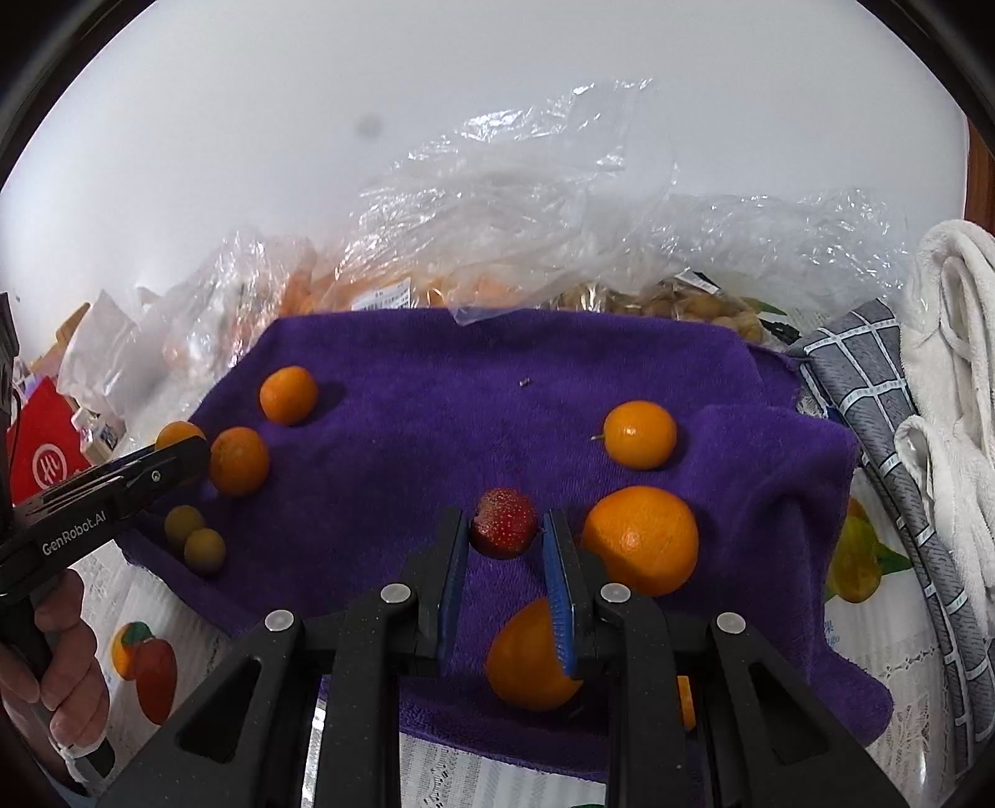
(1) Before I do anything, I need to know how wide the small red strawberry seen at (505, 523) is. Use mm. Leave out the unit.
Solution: 19
